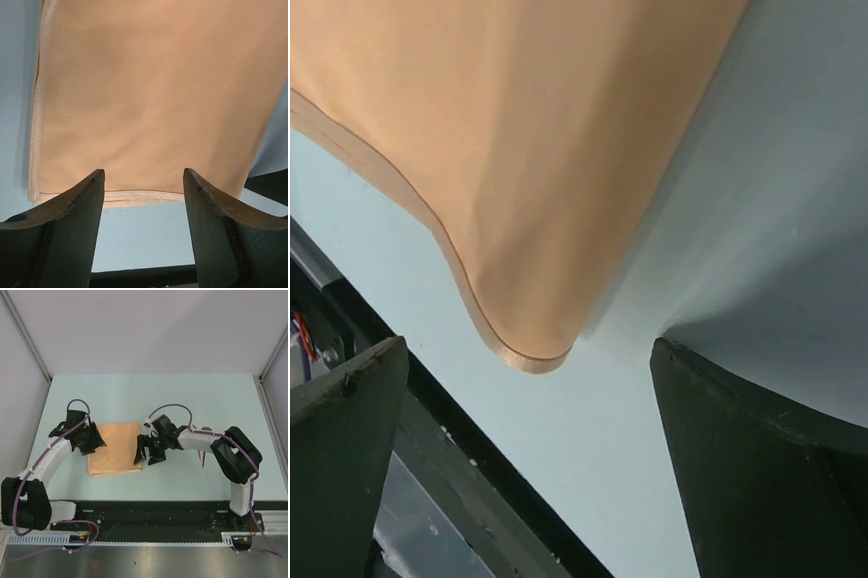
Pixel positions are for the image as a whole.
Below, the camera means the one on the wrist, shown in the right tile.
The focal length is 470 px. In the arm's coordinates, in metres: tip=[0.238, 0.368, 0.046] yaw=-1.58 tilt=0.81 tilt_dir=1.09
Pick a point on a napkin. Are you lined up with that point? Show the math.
Napkin: at (503, 145)
Going straight down, the gripper lands at: (558, 326)
Gap right in the image ≈ -0.028 m
Gap up in the image ≈ 0.054 m
Image right, in the arm's axes = (cos(yaw), sin(yaw)) = (cos(-1.58), sin(-1.58)) = (-0.009, -1.000)
Image up, in the arm's axes = (-sin(yaw), cos(yaw)) = (1.000, -0.009)
Move = gap right * image right + gap up * image up = -0.028 * (-0.009, -1.000) + 0.054 * (1.000, -0.009) = (0.054, 0.028) m
New position = tip + move = (0.238, 0.368) + (0.054, 0.028) = (0.292, 0.396) m
Length of the move = sqrt(0.054^2 + 0.028^2) = 0.061 m
Lined up (within 0.02 m)? 0.061 >= 0.02, so no
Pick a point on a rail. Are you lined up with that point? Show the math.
Rail: at (322, 289)
Going straight down, the gripper lands at: (558, 326)
Gap right in the image ≈ -0.240 m
Gap up in the image ≈ -0.090 m (measured parallel to the ground, though from here the point appears above the landing spot)
Image right, in the arm's axes = (cos(yaw), sin(yaw)) = (cos(-1.58), sin(-1.58)) = (-0.009, -1.000)
Image up, in the arm's axes = (-sin(yaw), cos(yaw)) = (1.000, -0.009)
Move = gap right * image right + gap up * image up = -0.240 * (-0.009, -1.000) + (-0.090) * (1.000, -0.009) = (-0.088, 0.241) m
New position = tip + move = (0.238, 0.368) + (-0.088, 0.241) = (0.150, 0.609) m
Length of the move = sqrt((-0.088)^2 + 0.241^2) = 0.257 m
Lined up (within 0.02 m)? 0.257 >= 0.02, so no
